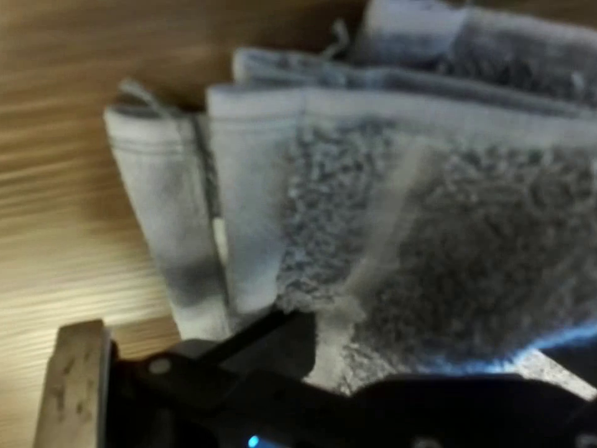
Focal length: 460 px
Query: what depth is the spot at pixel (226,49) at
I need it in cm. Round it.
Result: roughly 9 cm
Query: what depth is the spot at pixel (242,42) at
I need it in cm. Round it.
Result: roughly 9 cm
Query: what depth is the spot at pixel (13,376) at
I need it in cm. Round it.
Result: roughly 16 cm
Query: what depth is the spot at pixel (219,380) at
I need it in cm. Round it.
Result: roughly 10 cm
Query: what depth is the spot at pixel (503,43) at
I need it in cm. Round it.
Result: roughly 9 cm
